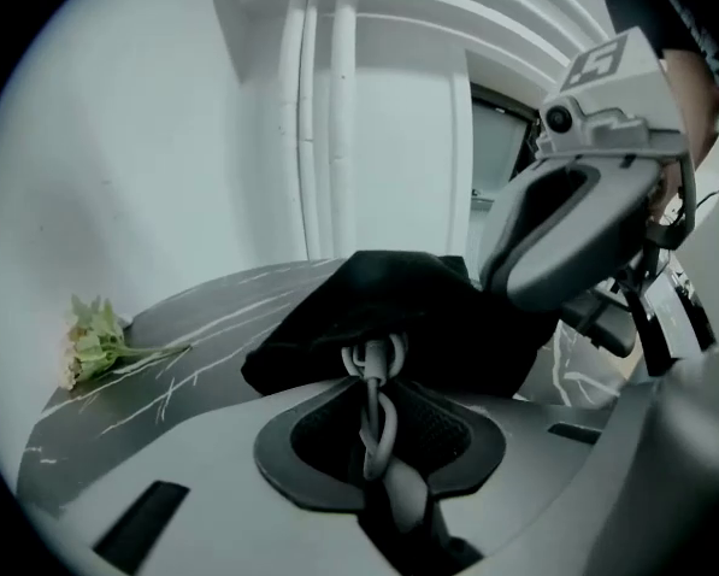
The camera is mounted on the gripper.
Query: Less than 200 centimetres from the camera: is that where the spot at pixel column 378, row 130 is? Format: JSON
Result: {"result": true}
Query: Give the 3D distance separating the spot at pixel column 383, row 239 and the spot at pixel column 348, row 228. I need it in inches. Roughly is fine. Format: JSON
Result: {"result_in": 9}
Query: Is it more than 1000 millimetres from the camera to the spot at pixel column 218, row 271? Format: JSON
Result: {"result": false}
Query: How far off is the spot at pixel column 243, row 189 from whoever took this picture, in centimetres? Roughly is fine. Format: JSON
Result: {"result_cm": 68}
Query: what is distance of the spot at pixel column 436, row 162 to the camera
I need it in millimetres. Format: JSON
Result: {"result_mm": 711}
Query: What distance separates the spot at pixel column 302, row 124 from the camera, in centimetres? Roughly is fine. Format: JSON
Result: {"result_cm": 48}
